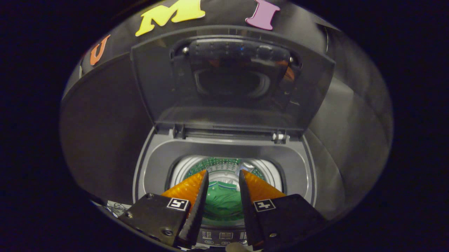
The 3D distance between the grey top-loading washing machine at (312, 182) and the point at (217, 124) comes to 25 cm.
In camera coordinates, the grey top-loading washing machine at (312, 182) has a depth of 16 cm.
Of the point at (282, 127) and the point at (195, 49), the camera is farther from the point at (282, 127).
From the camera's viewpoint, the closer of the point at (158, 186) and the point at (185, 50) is the point at (185, 50).
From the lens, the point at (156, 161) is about 20 cm away.
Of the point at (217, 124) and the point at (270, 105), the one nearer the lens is the point at (270, 105).
